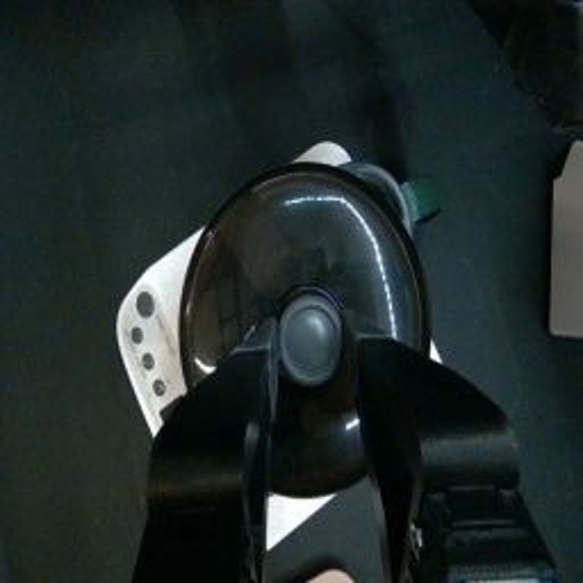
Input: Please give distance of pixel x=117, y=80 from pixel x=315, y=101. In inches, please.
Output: 5.8in
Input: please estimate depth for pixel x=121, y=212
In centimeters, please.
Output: 25.3cm
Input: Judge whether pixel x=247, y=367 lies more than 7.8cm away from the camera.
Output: Yes
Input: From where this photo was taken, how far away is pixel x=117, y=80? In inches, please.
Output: 10.3in
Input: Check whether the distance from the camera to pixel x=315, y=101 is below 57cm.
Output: Yes
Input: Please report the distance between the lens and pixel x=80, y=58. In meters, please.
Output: 0.262m
